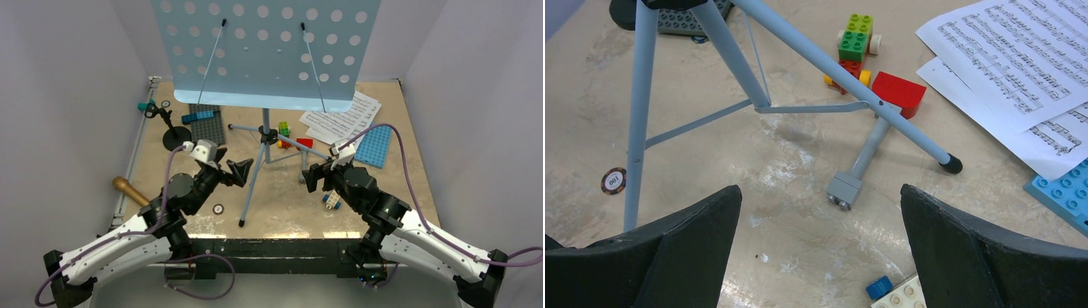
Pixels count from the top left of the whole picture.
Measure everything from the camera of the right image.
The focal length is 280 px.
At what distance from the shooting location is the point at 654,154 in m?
0.40

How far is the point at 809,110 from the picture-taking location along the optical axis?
0.959 ft

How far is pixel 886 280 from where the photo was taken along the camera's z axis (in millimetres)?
281

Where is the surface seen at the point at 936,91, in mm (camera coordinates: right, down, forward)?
(155, -89, 373)

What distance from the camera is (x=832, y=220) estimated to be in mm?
329

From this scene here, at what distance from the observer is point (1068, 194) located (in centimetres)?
28.7

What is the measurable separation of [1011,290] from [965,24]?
1.424ft

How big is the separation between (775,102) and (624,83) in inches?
10.65

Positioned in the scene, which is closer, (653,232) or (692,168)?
(653,232)

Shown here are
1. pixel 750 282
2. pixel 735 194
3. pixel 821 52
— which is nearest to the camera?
pixel 735 194

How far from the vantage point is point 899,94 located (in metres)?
0.34

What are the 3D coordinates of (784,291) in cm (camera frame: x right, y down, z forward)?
(-4.1, 14.9, 30.8)

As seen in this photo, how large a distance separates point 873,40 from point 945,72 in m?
0.11

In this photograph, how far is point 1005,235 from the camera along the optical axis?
0.08 metres

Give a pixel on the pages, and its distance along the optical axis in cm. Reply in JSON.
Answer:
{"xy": [1006, 58], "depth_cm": 35.8}

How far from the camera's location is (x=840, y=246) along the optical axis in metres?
0.32

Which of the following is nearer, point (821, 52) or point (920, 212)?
point (920, 212)

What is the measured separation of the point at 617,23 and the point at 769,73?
0.33 metres
